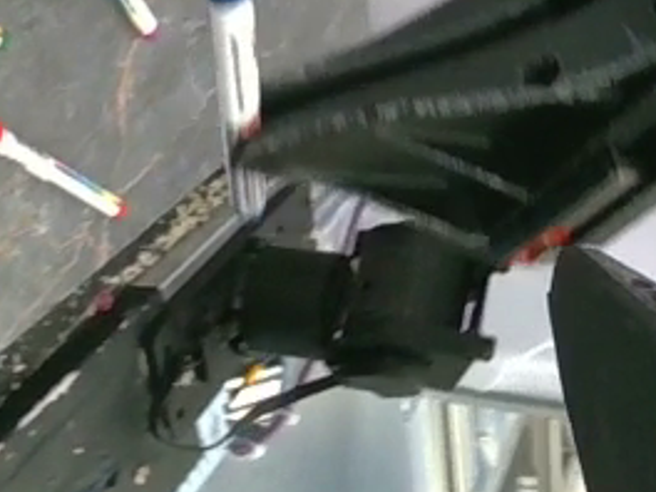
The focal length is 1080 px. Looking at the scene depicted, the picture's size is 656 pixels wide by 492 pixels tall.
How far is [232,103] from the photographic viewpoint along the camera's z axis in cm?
26.5

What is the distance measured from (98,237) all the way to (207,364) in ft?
0.38

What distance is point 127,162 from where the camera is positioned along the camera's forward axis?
52.6 centimetres

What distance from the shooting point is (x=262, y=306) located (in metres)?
0.60

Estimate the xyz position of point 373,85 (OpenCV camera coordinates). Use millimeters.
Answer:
(11, -41, 274)

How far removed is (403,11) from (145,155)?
1.176 ft

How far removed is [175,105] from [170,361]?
0.439ft

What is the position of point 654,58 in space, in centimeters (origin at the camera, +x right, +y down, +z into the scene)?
(7.4, -4.3, 24.8)

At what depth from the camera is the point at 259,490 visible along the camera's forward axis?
2.300ft

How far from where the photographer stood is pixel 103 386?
0.52 m

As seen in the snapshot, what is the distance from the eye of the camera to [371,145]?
280 mm

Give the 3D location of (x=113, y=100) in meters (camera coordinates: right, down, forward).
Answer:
(-0.104, -0.070, 0.508)

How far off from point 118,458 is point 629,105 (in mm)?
355

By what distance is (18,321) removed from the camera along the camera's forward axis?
1.505 feet

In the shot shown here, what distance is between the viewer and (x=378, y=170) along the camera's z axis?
28.8cm

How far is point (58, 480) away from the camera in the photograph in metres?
0.50
